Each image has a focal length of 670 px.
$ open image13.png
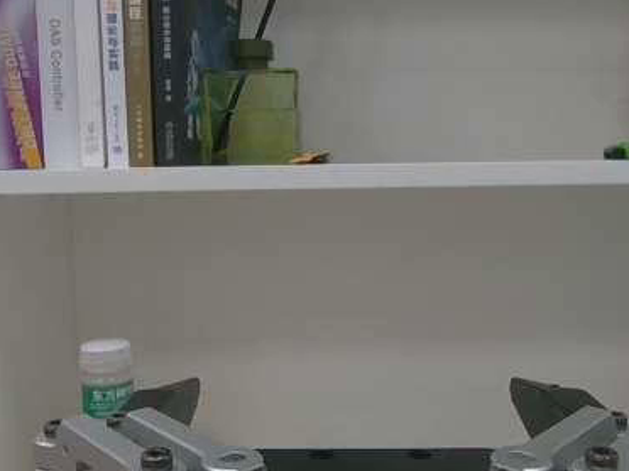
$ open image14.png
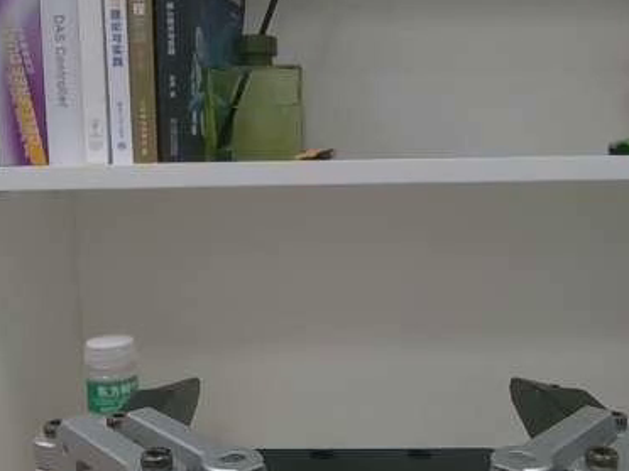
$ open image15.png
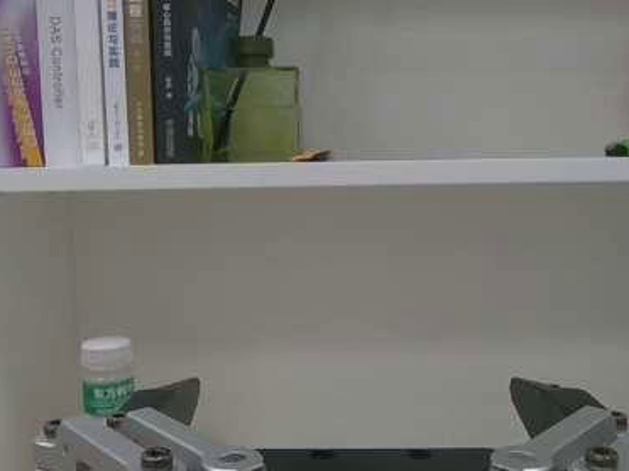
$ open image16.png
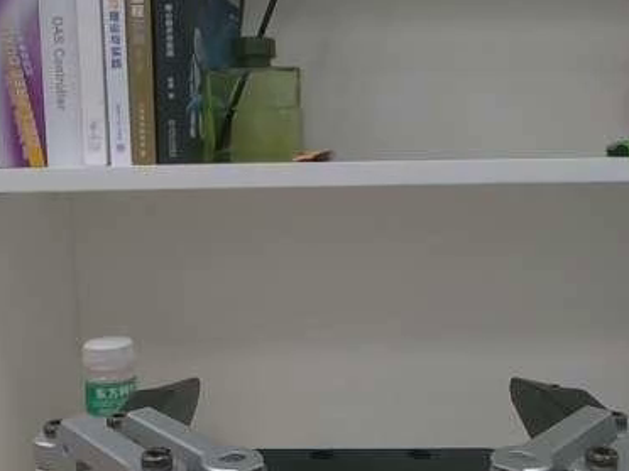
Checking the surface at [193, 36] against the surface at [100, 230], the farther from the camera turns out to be the surface at [100, 230].
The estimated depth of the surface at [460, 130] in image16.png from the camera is 0.733 metres.
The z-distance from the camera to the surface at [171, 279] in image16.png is 0.743 metres.
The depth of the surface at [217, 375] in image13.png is 0.752 metres.
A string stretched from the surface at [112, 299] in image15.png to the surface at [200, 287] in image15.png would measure 0.098 metres.
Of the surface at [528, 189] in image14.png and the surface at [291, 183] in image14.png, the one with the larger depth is the surface at [528, 189] in image14.png.
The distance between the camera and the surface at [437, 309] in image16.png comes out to 0.751 metres.
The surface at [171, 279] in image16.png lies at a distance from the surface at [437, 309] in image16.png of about 0.299 metres.
